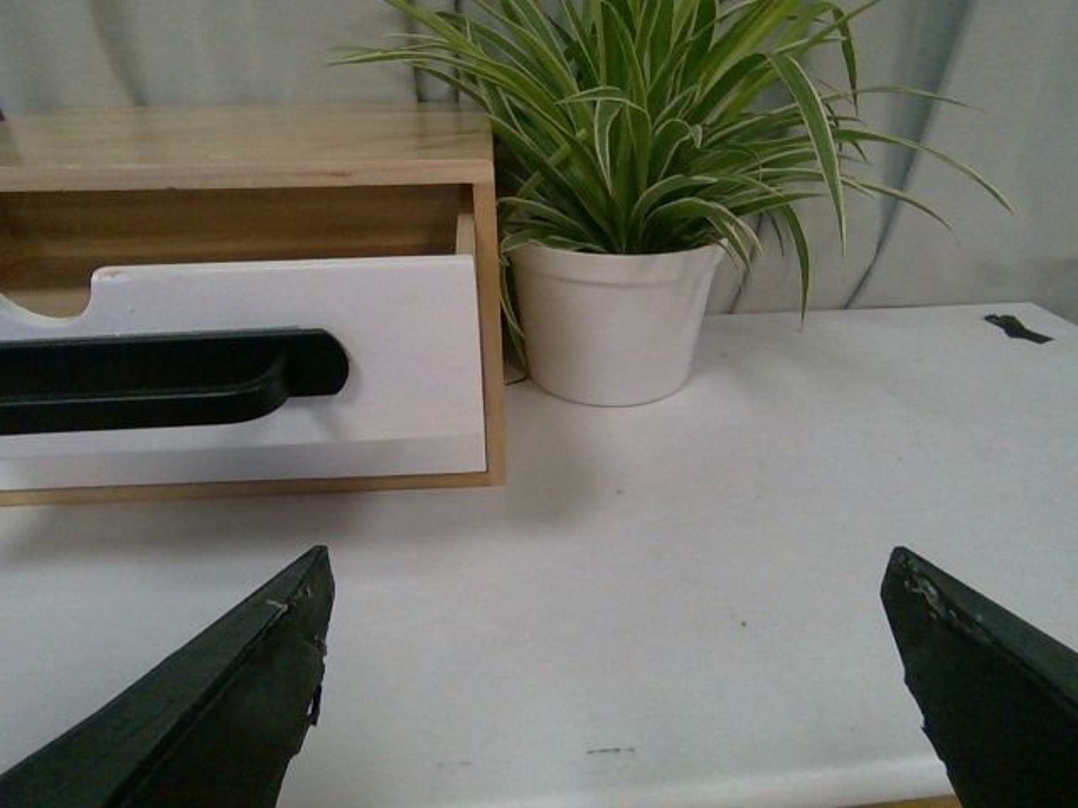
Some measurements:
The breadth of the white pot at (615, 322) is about 14.0 cm.
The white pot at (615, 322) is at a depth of 48.8 cm.
